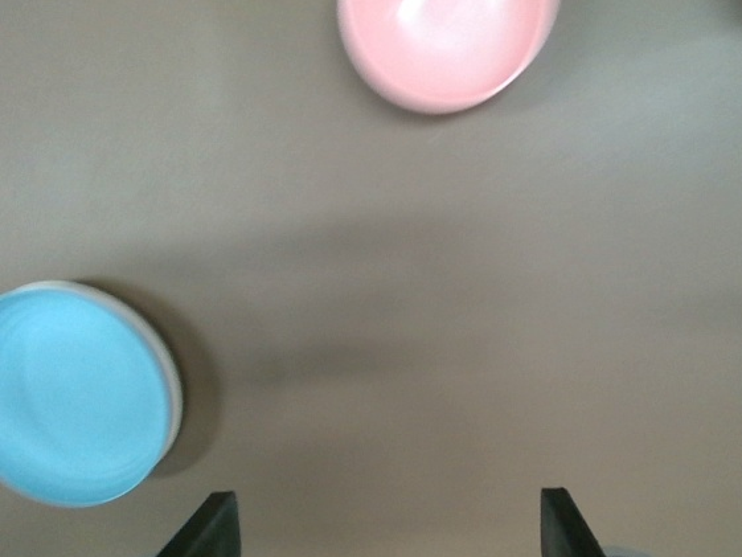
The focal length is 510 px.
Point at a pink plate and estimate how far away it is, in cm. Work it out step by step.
Position in the image: (433, 49)
Opposite edges: (347, 51), (538, 51)
Apparent size = 538 - 347 = 191 px
Actual size ~ 13.1 cm
Depth = focal length * actual size / apparent size = 510 * 13.1 / 191 = 35.0 cm
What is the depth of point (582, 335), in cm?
42.6
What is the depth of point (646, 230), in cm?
39.9
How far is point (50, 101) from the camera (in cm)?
42.1
